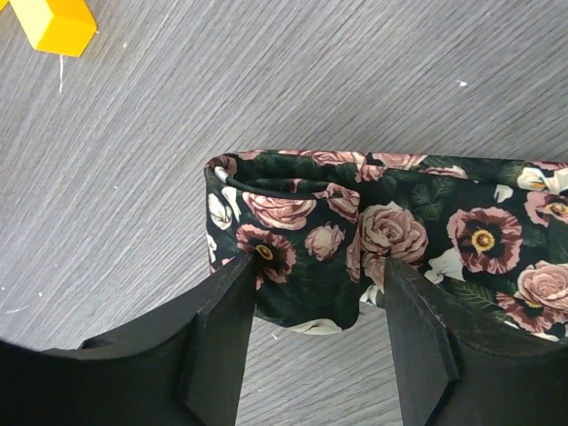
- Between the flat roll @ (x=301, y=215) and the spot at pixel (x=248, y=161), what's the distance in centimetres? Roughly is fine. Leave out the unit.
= 5
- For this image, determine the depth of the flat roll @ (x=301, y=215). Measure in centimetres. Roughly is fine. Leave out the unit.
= 13
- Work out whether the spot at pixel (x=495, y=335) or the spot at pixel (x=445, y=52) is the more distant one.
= spot at pixel (x=445, y=52)
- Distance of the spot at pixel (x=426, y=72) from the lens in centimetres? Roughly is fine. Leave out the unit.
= 14
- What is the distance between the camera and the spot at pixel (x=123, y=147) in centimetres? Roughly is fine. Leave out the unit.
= 24
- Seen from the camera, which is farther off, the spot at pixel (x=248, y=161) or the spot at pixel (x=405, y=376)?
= spot at pixel (x=248, y=161)
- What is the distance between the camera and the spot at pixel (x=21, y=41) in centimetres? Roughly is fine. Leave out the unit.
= 28
